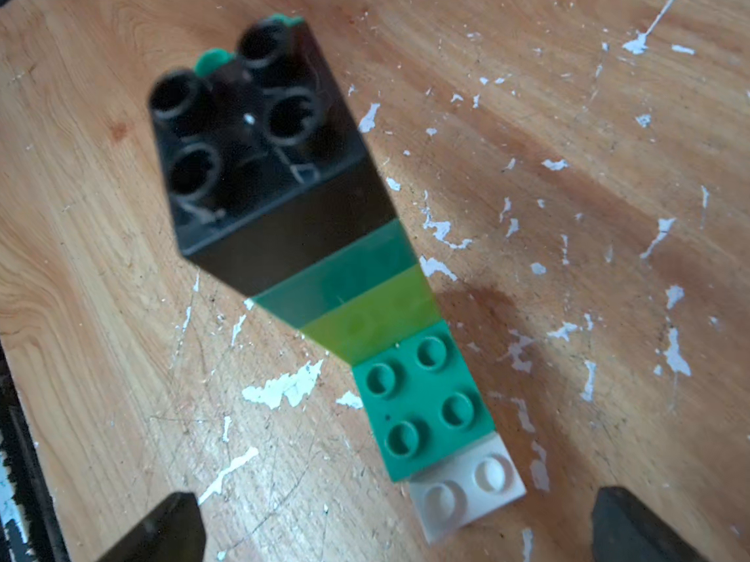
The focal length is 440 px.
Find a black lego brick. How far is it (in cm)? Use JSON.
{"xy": [276, 191], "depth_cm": 6.4}
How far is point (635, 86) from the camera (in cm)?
21.2
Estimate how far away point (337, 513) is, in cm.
17.0
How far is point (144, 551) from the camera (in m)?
0.076
